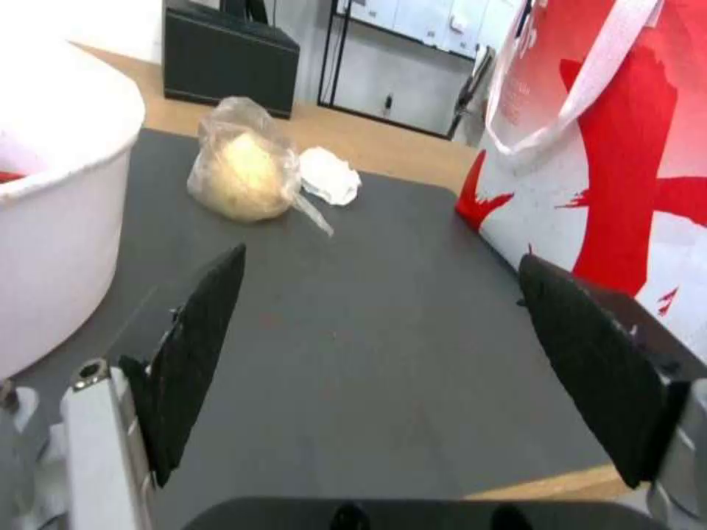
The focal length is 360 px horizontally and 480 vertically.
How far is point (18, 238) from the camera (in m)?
0.149
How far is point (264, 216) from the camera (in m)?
0.350
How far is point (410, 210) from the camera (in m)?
0.495
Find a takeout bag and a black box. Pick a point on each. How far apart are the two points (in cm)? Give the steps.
Takeout bag: pixel (588, 177), depth ≈ 32.5 cm
Black box: pixel (219, 56), depth ≈ 54.0 cm
Difference across the image ≈ 45.0 cm
Depth difference = 54.0 − 32.5 = 21.5 cm
Distance = √(difference across the image² + depth difference²) = √(45.0² + 21.5²) = 49.9 cm
